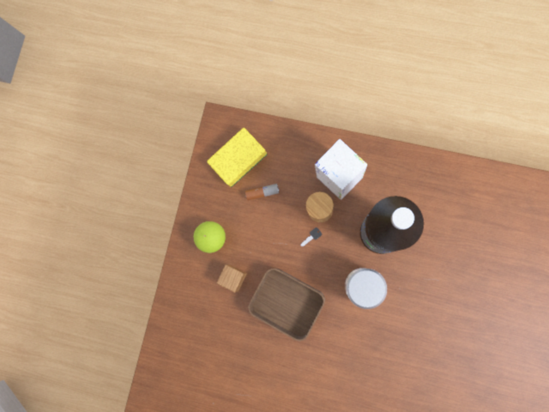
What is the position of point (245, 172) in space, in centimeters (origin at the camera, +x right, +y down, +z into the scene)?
(-6.2, -7.3, 100.9)

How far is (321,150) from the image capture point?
100.9cm

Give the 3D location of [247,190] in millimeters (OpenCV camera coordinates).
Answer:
(-58, -32, 1001)

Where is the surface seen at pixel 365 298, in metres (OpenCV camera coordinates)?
(0.168, 0.169, 0.852)

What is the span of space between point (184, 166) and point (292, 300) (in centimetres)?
95.4

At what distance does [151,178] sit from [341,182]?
3.619 ft

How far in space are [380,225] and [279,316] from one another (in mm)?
360

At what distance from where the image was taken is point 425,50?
1.72 m

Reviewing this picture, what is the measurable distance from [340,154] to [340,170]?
0.03 m

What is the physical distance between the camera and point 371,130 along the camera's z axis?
170.8 cm

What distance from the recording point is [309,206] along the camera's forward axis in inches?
36.17

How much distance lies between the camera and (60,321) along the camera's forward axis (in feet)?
5.78

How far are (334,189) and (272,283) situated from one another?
0.24 meters

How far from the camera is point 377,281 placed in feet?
2.80

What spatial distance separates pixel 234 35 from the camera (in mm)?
1820

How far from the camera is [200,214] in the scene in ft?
3.36

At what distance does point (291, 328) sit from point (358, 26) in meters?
1.26

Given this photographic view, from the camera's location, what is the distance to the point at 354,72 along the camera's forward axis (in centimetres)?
174.3
